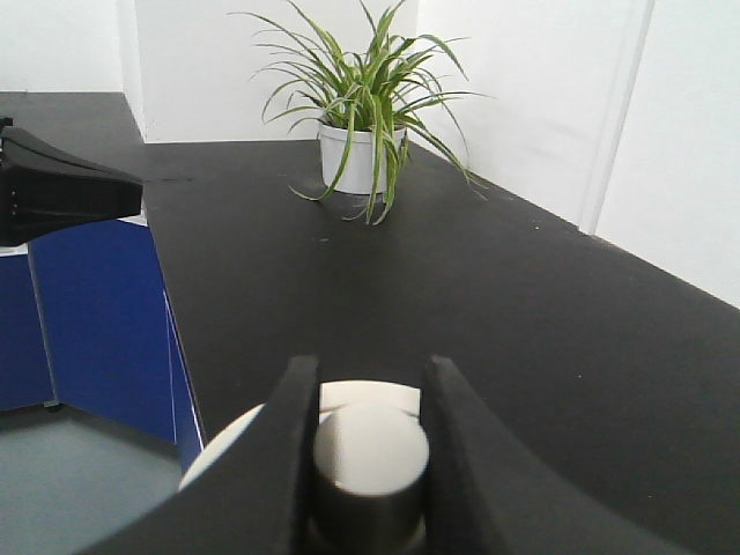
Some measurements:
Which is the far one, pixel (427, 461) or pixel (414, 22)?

Pixel (414, 22)

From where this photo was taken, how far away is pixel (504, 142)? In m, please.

Roughly 1.25 meters

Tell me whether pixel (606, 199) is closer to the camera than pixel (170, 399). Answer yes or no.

Yes

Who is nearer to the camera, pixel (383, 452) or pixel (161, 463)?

Pixel (383, 452)

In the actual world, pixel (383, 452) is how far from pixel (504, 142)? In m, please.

Roughly 1.21 meters

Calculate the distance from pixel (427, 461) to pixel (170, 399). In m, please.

Roughly 1.39 meters

